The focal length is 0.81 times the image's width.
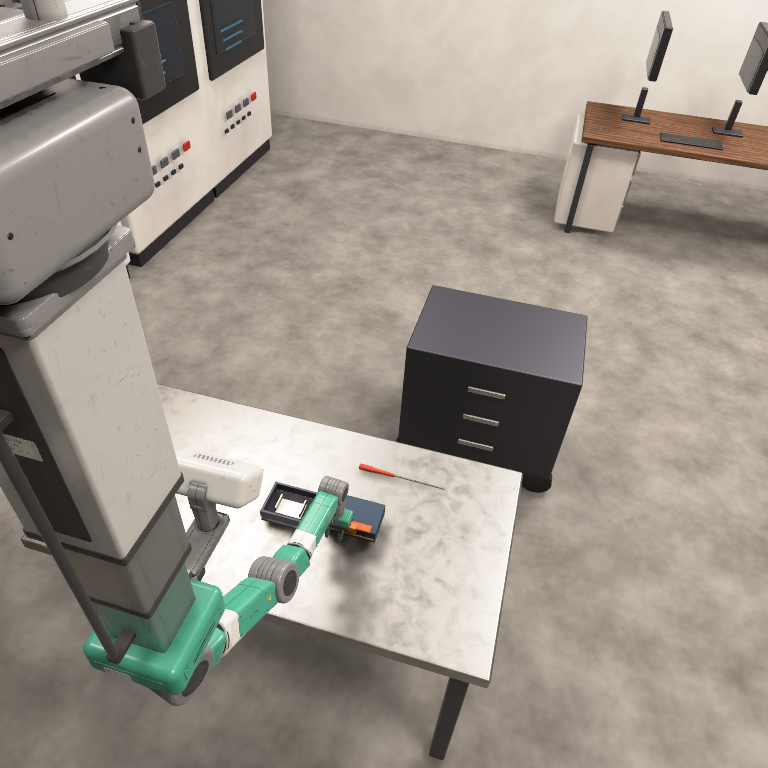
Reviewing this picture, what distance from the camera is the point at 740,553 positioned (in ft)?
10.071

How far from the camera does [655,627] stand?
276.5 centimetres

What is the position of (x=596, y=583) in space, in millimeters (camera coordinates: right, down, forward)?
(983, 923, 2911)

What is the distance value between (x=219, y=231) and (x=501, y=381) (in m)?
3.168

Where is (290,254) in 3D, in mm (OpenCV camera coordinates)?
(-728, -1008, 4898)

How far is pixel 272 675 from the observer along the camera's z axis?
2.535 metres

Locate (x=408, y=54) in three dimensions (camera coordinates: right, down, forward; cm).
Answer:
(24.5, -329.0, 628.2)

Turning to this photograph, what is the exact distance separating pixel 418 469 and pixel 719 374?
9.039ft

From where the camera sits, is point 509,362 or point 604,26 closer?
point 509,362

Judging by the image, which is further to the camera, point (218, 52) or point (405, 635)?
point (218, 52)

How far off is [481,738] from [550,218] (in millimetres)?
4359

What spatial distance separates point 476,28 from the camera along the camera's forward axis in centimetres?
596.7

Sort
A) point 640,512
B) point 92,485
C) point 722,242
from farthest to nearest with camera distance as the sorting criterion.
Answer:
point 722,242, point 640,512, point 92,485

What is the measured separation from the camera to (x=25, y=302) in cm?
55.2

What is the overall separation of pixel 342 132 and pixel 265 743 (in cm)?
599.6

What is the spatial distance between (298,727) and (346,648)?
35.2 centimetres

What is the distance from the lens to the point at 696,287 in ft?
15.838

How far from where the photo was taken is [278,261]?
481.5 centimetres

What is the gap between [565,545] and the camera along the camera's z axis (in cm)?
305.6

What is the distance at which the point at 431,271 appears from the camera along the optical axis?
4815mm

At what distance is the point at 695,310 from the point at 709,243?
3.654 feet

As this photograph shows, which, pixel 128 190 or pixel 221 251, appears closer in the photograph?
pixel 128 190

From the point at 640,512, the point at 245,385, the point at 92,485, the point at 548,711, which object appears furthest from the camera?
the point at 245,385
